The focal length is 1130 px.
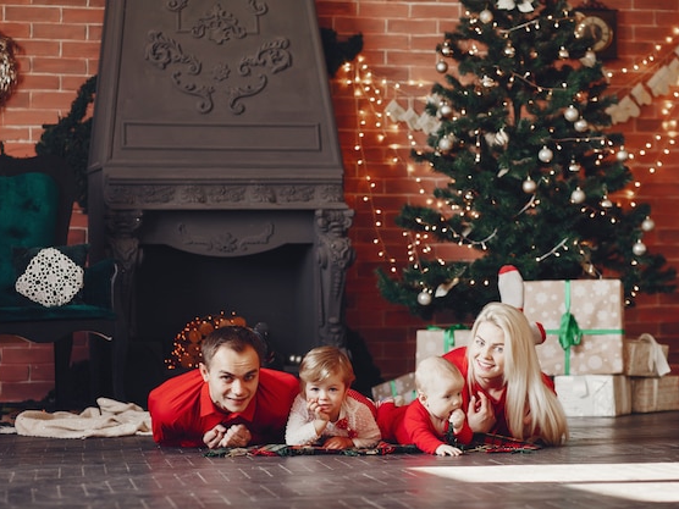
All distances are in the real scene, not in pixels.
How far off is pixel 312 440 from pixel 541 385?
809mm

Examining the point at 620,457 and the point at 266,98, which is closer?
the point at 620,457

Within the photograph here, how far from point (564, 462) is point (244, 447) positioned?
1.07 m

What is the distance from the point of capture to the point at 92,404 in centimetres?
544

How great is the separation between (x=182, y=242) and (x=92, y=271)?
562mm

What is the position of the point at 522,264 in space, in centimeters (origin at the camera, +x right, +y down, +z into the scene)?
(87, 5, 540)

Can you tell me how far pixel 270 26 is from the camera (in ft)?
19.0

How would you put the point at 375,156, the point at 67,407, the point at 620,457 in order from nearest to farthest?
the point at 620,457, the point at 67,407, the point at 375,156

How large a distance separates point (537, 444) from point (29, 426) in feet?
6.46

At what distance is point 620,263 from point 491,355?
6.71 ft

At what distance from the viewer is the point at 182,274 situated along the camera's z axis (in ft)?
19.6

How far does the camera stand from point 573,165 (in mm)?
5506

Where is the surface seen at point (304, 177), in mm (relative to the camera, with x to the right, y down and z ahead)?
(-170, -375, 5533)

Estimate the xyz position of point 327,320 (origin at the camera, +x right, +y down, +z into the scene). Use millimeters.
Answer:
(-57, 326, 5610)

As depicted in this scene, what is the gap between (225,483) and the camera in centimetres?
305

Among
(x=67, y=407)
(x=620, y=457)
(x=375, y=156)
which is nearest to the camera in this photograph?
(x=620, y=457)

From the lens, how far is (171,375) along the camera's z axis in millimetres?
5495

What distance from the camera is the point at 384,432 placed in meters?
4.02

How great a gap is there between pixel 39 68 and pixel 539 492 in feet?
13.3

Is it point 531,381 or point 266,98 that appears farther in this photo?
point 266,98

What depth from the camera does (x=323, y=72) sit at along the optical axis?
5759 mm

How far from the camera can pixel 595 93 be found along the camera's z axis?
5.63m

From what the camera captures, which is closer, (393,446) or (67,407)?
(393,446)
